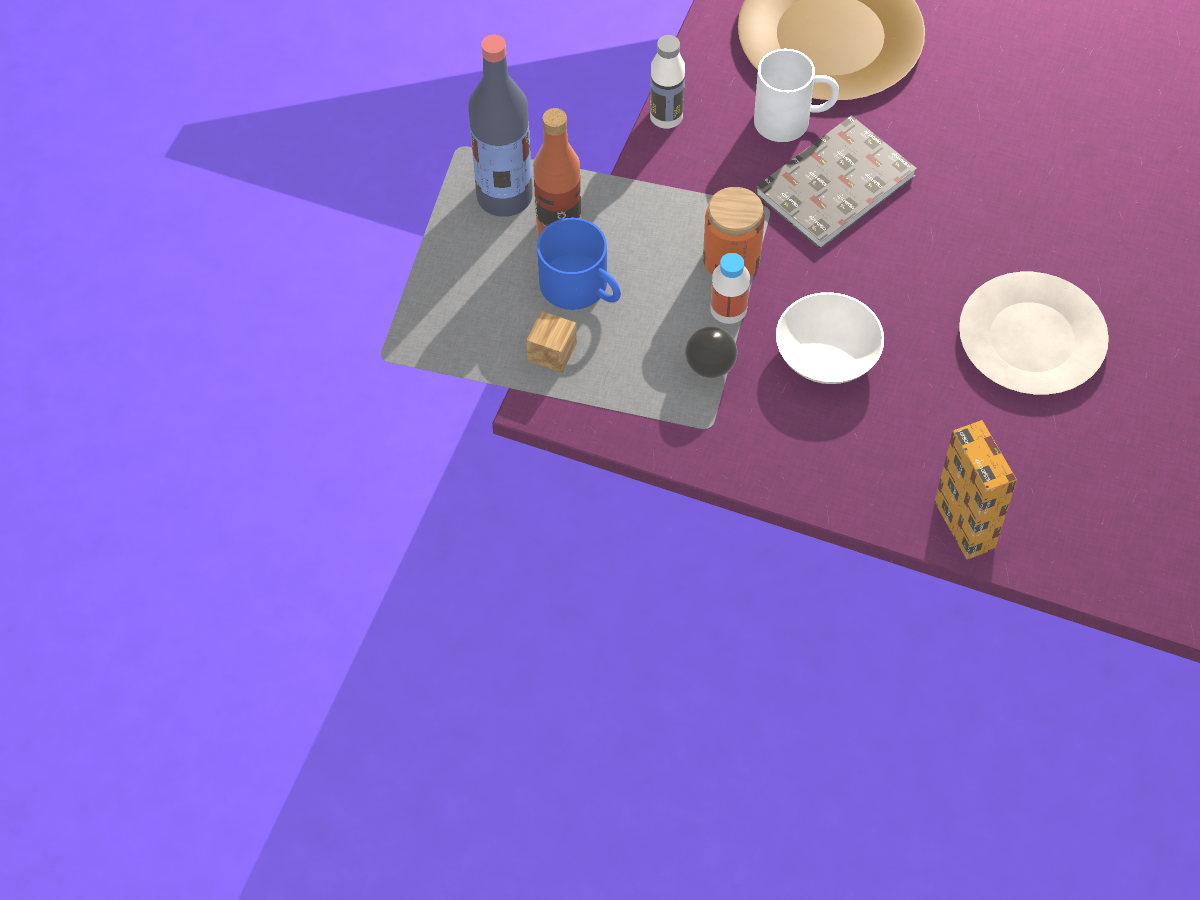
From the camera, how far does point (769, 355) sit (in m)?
2.771

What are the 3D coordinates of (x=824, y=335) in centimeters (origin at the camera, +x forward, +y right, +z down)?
(278.2, 29.0, -14.8)

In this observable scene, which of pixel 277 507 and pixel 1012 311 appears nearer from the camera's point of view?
pixel 1012 311

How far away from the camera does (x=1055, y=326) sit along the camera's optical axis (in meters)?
2.786

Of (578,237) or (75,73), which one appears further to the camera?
(75,73)

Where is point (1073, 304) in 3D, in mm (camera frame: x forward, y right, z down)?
(2795, 615, -189)

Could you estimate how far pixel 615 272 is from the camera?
2839 millimetres

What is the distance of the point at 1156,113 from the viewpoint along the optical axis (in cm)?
297.2

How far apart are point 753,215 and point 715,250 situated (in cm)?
7.2

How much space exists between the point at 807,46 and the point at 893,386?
1.877 ft

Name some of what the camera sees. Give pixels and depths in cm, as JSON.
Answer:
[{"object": "mug", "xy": [787, 95], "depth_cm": 286.7}, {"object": "bottle", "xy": [730, 289], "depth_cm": 273.3}]

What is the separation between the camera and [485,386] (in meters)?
3.792

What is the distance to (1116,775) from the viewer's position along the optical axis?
3408 mm

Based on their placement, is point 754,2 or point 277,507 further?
point 277,507

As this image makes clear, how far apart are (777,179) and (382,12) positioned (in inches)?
62.36

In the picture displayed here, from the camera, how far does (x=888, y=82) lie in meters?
2.983

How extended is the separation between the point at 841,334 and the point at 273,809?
1.251m

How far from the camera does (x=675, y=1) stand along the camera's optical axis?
13.950 feet
